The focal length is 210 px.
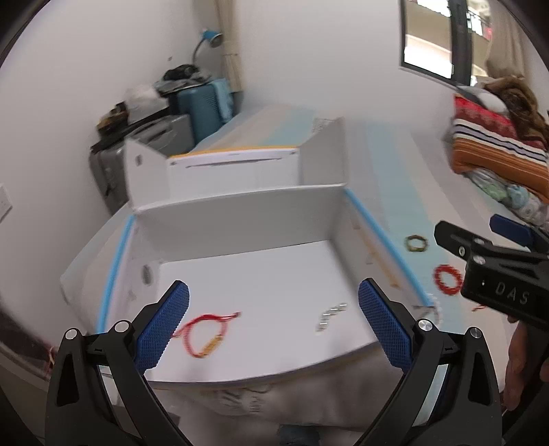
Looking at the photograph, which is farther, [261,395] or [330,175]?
[330,175]

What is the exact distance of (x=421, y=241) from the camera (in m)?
0.380

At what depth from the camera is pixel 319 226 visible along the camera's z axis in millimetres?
362

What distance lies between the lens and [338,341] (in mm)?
245

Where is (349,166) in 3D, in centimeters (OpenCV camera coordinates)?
(26.1, -19.9, 66.1)

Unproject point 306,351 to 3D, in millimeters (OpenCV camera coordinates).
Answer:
(44, 164, 237)

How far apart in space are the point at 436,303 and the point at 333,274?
205mm

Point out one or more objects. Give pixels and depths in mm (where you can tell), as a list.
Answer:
- red string bracelet (205, 335)
- silver chain (331, 315)
- open white box (240, 219): 318 mm

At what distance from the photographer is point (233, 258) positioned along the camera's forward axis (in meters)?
0.356

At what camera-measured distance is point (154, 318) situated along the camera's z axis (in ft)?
0.244

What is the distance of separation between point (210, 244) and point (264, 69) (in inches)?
47.25

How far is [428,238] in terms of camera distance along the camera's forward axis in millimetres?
386

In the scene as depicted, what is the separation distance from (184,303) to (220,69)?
4.423 ft

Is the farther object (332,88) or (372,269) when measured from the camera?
(332,88)

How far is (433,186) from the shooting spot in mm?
598

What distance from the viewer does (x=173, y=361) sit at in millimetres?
216

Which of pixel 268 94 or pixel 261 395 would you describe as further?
pixel 268 94

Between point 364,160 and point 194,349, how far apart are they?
765 millimetres
